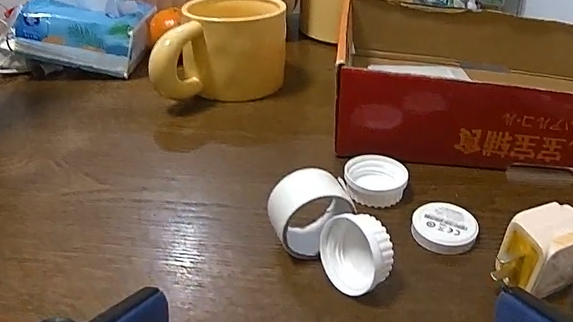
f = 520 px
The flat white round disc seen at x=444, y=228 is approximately 4 centimeters in width.
